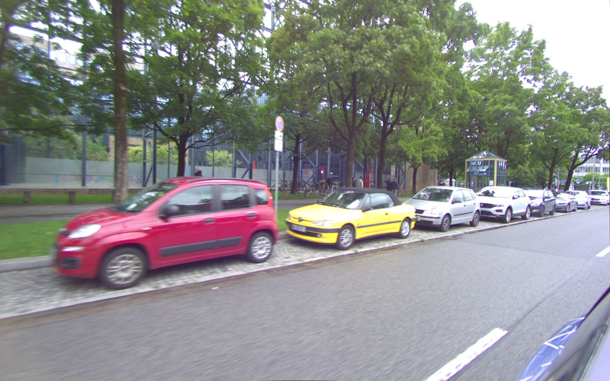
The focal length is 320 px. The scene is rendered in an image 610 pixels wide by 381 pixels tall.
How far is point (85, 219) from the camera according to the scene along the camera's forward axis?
174 inches

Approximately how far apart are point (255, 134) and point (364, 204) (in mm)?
11409

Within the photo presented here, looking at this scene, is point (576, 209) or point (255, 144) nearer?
point (255, 144)

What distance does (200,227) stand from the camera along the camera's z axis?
5.08m

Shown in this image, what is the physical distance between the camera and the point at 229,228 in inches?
213

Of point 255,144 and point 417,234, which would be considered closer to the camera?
point 417,234

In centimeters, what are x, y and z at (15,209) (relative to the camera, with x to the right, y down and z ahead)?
(-973, 73, 1076)

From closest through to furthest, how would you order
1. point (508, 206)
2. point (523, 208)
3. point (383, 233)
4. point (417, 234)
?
point (383, 233), point (417, 234), point (508, 206), point (523, 208)

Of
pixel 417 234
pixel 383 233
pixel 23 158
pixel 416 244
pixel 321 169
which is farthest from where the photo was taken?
pixel 321 169

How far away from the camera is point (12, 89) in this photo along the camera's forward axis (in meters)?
10.8

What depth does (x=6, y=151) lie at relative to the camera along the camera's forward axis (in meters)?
19.2

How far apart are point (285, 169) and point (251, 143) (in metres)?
12.5

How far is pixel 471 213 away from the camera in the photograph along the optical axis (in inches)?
452

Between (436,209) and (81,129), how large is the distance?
14.7m

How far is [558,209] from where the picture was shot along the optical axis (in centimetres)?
1874

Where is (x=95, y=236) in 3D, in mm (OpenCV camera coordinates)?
(-2717, 632, 4173)

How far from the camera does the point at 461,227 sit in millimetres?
11143

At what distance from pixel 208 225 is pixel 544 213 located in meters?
18.5

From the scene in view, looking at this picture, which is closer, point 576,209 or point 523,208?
point 523,208

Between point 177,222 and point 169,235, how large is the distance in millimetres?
216

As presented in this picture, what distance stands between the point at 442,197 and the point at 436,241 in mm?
4058

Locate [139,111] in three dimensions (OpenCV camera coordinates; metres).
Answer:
(-9.00, -4.06, 17.59)

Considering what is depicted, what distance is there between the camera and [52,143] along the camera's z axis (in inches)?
994
